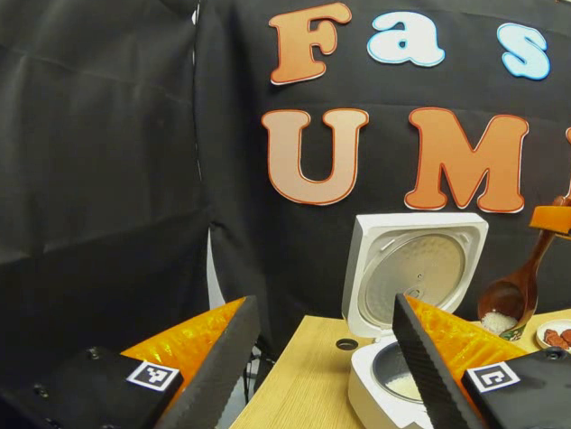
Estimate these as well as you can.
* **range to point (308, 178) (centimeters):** 79.8
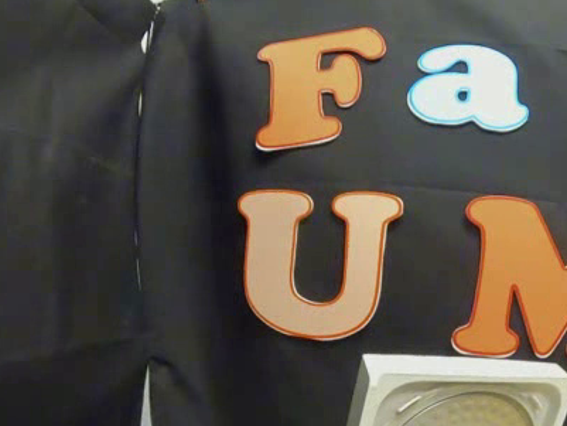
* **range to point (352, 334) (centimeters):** 74.6
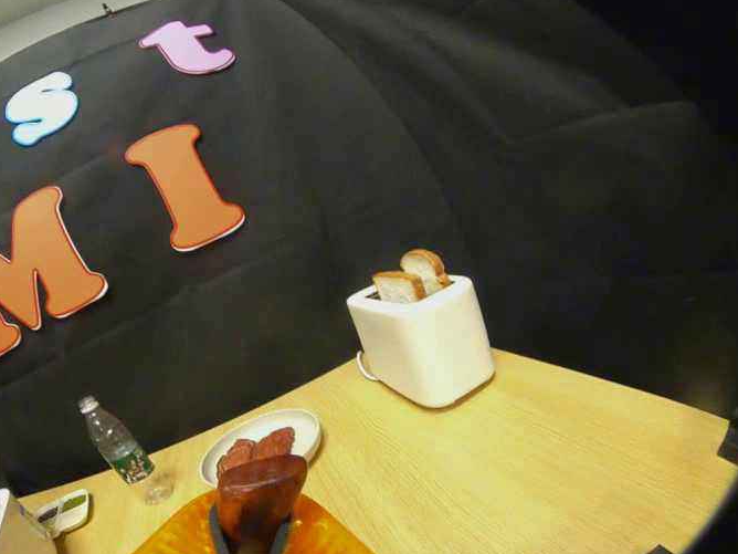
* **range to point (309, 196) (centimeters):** 70.6
